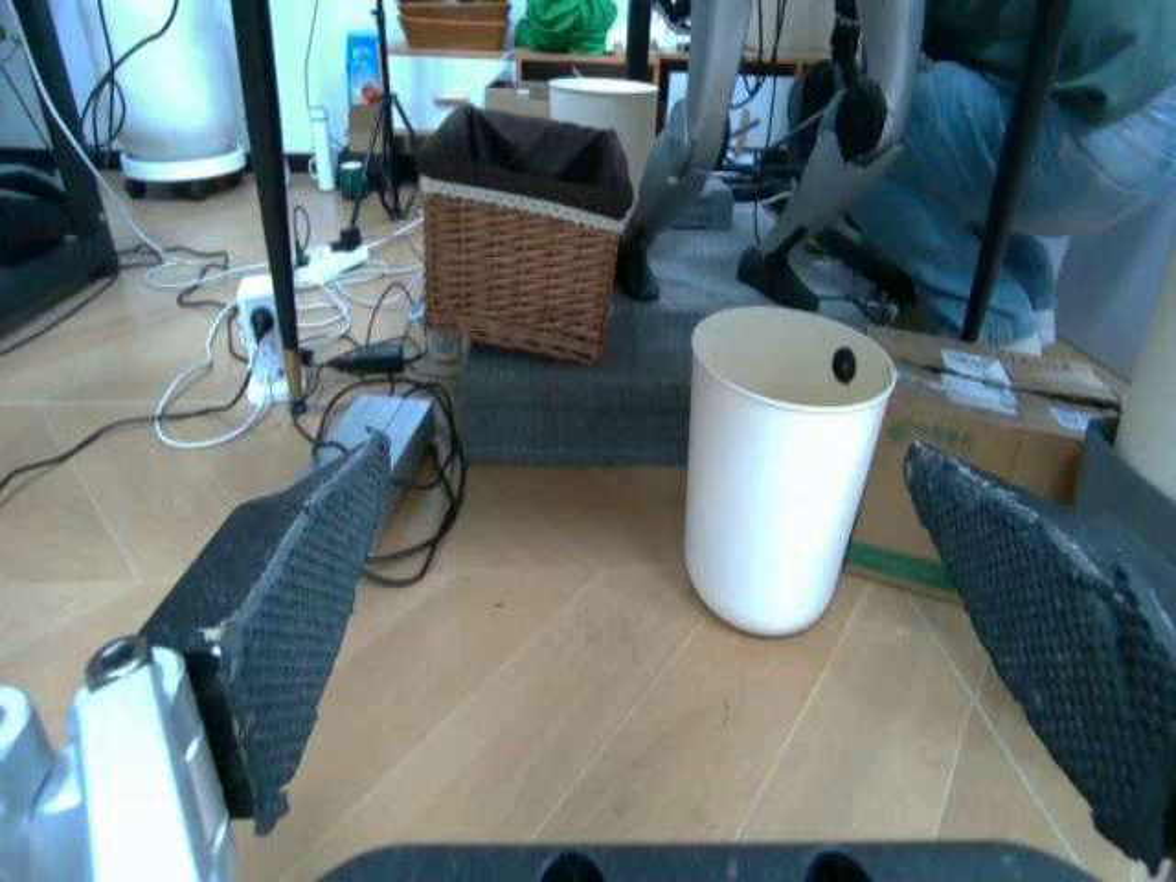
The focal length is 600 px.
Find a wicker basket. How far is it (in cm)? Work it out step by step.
Location: (520, 267)
Opposite edges: (427, 255), (611, 291)
Apparent size = √((611 − 427)² + (291 − 255)²) = 187 px
Real size ≈ 29.0 cm
Depth = focal length × real size / apparent size = 600 × 29.0 / 187 = 93.0 cm
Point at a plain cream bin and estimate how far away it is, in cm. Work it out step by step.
Location: (781, 432)
Opposite edges: (690, 468), (866, 475)
Apparent size = √((866 − 690)² + (475 − 468)²) = 176 px
Real size ≈ 19.2 cm
Depth = focal length × real size / apparent size = 600 × 19.2 / 176 = 65.5 cm
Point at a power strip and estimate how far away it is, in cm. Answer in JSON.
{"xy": [254, 293], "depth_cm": 105.7}
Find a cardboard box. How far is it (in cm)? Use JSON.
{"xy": [1006, 412], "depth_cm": 71.7}
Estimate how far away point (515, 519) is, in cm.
89.3
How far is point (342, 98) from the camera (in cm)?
240.3
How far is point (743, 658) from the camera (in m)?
0.72
